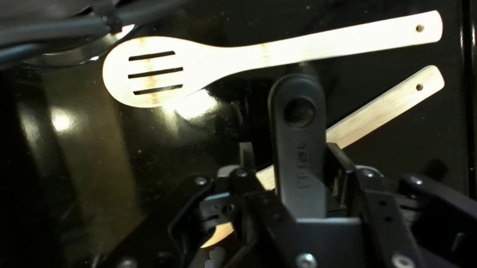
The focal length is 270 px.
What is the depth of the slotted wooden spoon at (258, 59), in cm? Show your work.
Physical size ≈ 29.7 cm
Edge pixels: (103, 77), (438, 39)
Size in pixels = √((438 - 103)² + (77 - 39)²) = 337 px
Depth = focal length · physical size / size in pixels = 270 · 29.7 / 337 = 23.8 cm
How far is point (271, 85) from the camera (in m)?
0.254
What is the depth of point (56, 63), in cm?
23.7
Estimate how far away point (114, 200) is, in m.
0.266
